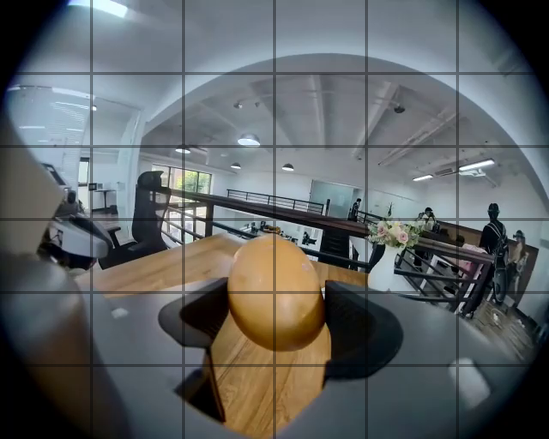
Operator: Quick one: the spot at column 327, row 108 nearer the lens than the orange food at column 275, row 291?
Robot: no
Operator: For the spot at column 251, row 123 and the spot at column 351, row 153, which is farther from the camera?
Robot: spot at column 351, row 153
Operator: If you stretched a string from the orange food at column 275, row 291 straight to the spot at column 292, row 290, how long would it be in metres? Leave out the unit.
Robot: 0.01
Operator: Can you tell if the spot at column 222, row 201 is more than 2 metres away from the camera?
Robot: no
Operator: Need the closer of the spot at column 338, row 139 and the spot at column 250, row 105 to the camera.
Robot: spot at column 250, row 105
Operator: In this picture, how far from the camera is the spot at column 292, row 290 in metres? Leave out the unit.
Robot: 0.07
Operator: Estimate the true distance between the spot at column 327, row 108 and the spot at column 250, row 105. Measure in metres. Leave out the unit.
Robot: 2.15
